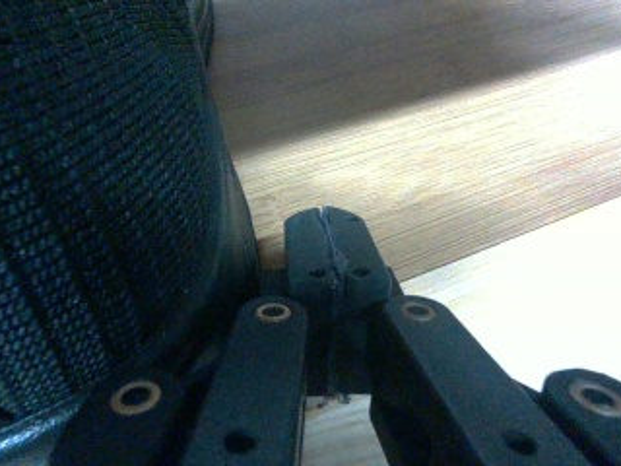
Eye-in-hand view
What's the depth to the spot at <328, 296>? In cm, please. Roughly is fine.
Approximately 8cm.
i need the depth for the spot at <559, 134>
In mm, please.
153mm.
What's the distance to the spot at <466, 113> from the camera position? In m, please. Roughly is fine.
0.16m, roughly.
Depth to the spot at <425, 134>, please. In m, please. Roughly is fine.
I'd say 0.15m.
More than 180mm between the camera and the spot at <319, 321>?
nope
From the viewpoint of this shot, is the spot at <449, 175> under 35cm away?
yep
